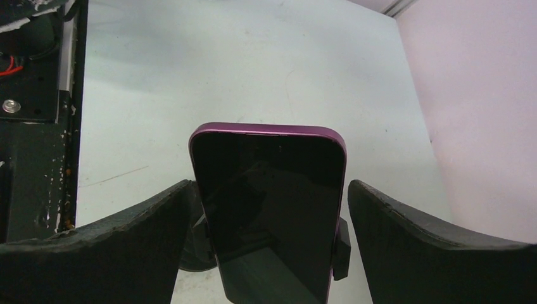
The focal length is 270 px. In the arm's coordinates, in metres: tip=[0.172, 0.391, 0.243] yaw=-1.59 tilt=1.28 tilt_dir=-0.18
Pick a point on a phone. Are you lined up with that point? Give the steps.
Phone: pixel (269, 209)
Where the gripper would land if it went straight down: (269, 185)
Gap right in the picture ≈ -0.004 m
Gap up in the picture ≈ -0.014 m
Picture right, in the arm's axes = (cos(yaw), sin(yaw)) = (cos(-1.59), sin(-1.59)) = (-0.019, -1.000)
Picture up, in the arm's axes = (-sin(yaw), cos(yaw)) = (1.000, -0.019)
Move = gap right × picture right + gap up × picture up = -0.004 × (-0.019, -1.000) + (-0.014) × (1.000, -0.019) = (-0.014, 0.004) m
Target = tip + move = (0.172, 0.391) + (-0.014, 0.004) = (0.158, 0.395) m
Distance to move = √((-0.014)² + 0.004²) = 0.015 m
Lined up (within 0.02 m)? 0.015 < 0.02, so yes
